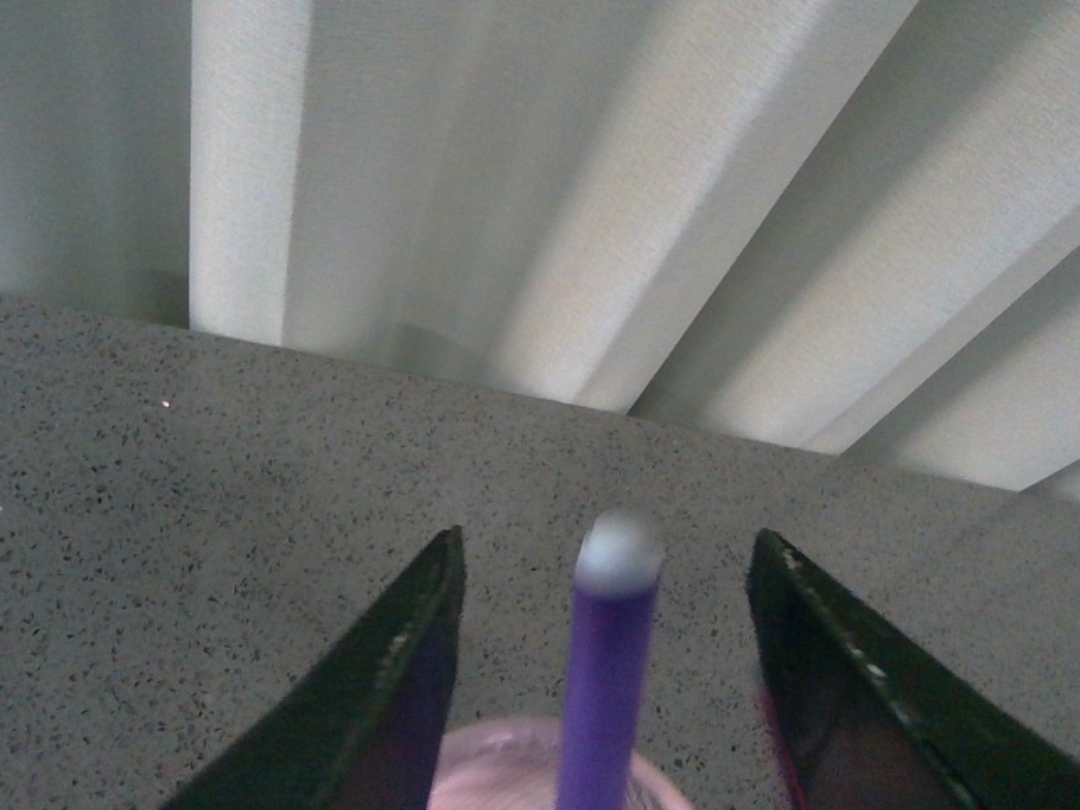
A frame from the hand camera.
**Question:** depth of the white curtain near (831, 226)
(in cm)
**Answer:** 33.4 cm.

